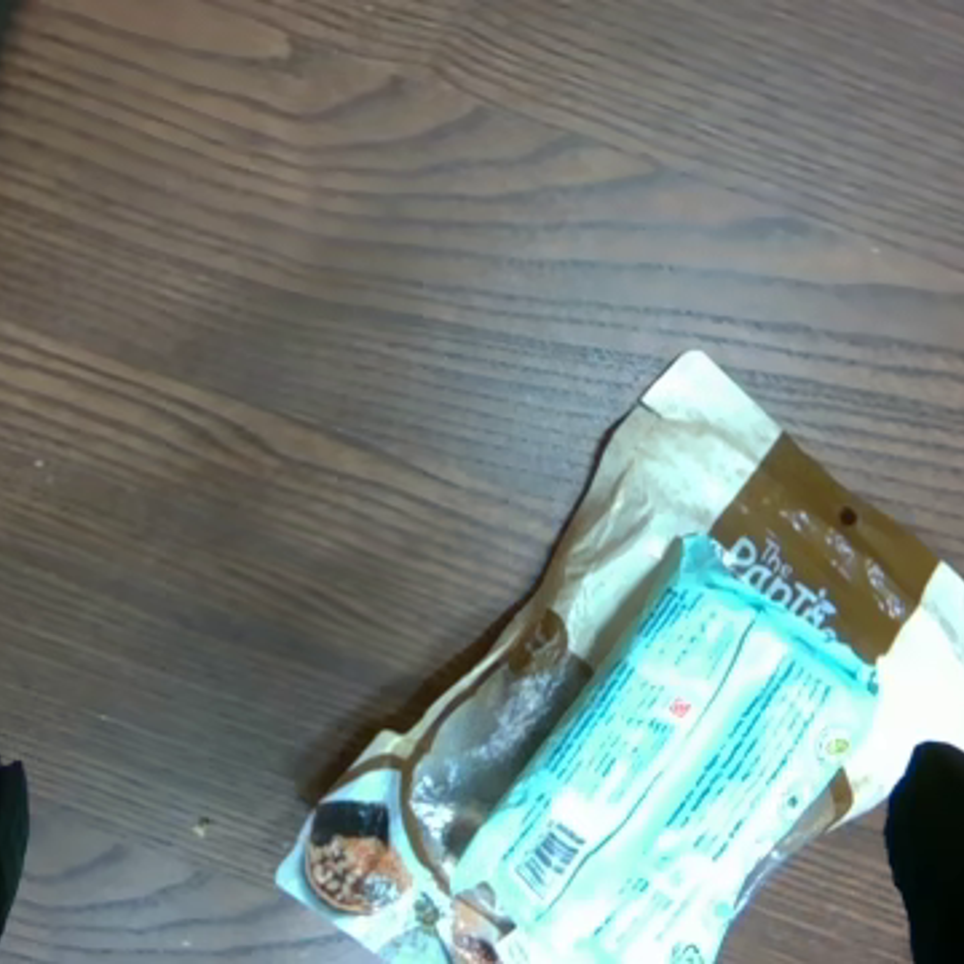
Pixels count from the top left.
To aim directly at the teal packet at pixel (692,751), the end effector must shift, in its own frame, down.
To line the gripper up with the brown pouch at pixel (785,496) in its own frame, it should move 12 cm to the right and 6 cm down.
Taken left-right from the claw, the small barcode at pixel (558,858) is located 4 cm to the right.
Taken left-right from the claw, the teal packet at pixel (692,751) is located 8 cm to the right.
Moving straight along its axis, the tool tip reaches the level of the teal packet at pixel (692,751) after 12 cm.
